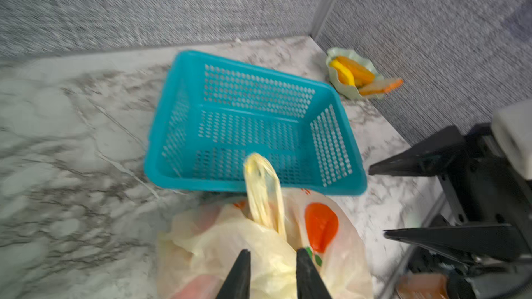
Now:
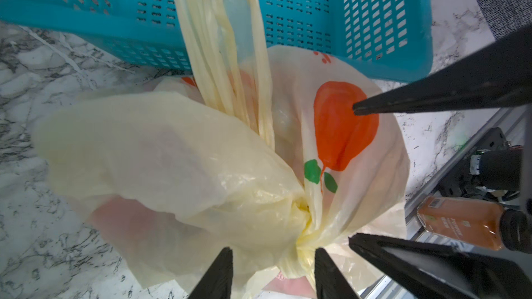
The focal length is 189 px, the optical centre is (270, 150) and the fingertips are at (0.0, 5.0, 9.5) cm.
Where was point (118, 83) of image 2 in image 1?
[180, 203]
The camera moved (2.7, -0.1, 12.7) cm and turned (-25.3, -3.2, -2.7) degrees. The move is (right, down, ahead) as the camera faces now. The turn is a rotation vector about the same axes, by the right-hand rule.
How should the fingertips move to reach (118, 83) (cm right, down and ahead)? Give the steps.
Same point in image 1: (180, 203)
Lens distortion: small
Without the rotation = (180, 203) rotated by (25.3, 3.2, 2.7) degrees = (194, 114)
Shift in x = 194 - 118 = 76 px
Pixels from centre = 194 - 270 = -76 px
Depth = (focal length · move right - pixels from centre · move ahead) / shift = (189 · 2.7 - (-76) · 12.7) / 76 = (510.3 - (-965.2)) / 76 = 1475.5 / 76 = 19.4 cm
Right of the camera ≈ -15.7 cm
Down from the camera ≈ -6.5 cm
Offset = (right, down, depth) - fingertips = (-15.7, -6.5, 19.4) - (0.0, 5.0, 9.5) = (-15.7, -11.5, 9.9) cm
Between the fingers? no
